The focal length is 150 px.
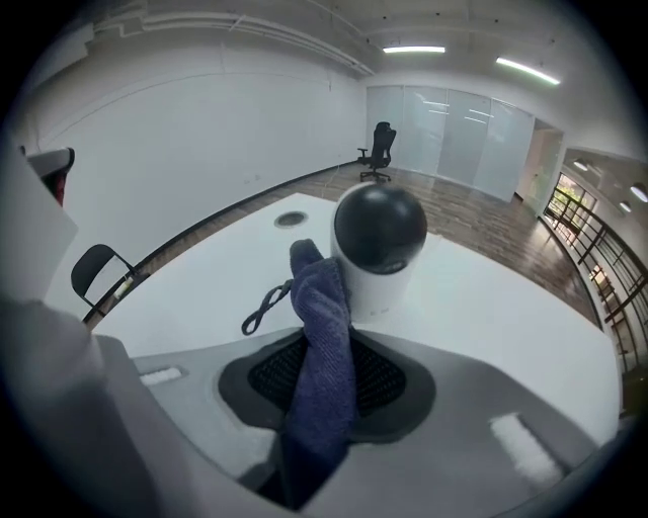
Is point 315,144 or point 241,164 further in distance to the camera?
point 315,144

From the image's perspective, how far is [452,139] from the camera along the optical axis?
2.341m

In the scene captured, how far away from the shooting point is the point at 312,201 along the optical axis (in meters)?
0.338

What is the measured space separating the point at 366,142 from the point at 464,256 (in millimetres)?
4752

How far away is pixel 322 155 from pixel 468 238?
3.122m

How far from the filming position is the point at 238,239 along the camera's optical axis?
230 millimetres

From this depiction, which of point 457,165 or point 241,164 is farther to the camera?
point 457,165

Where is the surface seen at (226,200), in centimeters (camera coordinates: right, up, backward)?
(-159.0, 87.0, -204.8)

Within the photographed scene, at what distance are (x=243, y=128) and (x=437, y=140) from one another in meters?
3.929

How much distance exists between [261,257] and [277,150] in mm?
2898

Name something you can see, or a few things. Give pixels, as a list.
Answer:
- dark blue cloth (324,354)

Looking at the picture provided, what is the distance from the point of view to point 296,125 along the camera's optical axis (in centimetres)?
225.7

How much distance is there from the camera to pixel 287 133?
2.218m

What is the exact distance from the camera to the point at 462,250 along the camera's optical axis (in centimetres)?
18.8

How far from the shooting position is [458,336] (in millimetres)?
107

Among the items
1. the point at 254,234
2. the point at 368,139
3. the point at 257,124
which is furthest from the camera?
the point at 368,139

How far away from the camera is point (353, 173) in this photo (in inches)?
123.36

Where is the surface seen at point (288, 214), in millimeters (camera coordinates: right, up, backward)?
(-80, 82, -290)
